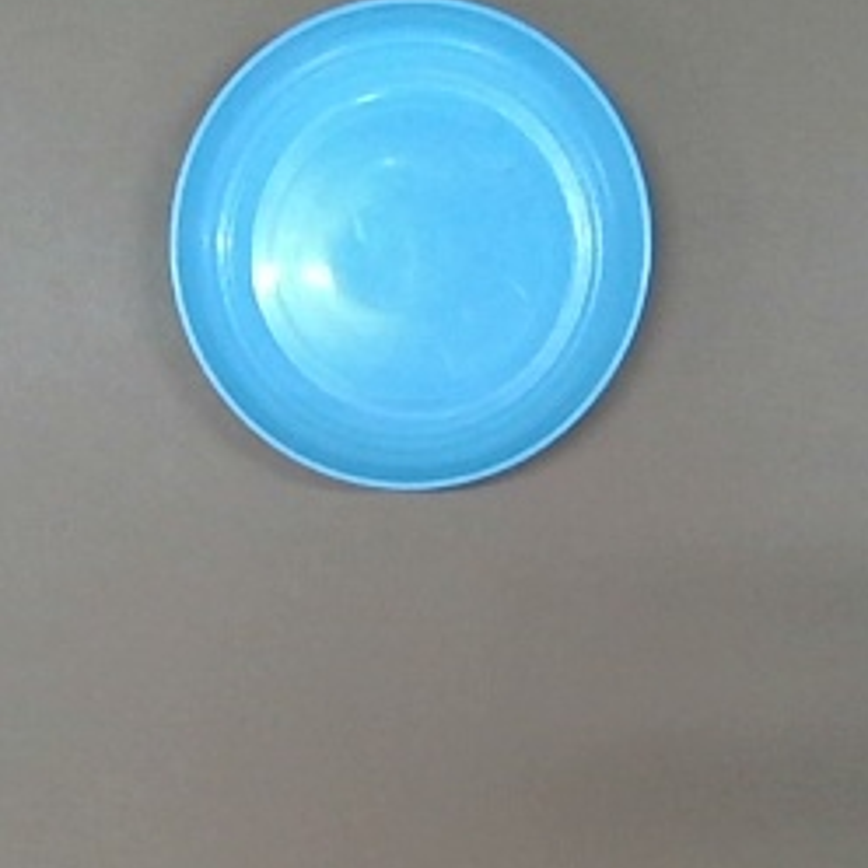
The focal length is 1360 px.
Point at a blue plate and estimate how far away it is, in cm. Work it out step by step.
Location: (414, 246)
Edge pixels: (169, 243), (652, 243)
Span in pixels = 652 - 169 = 483 px
Actual span ~ 20.0 cm
Depth = focal length * actual span / span in pixels = 1360 * 20.0 / 483 = 56.3 cm
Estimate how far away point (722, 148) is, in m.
0.576
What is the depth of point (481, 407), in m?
0.588
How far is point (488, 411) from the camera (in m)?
0.587
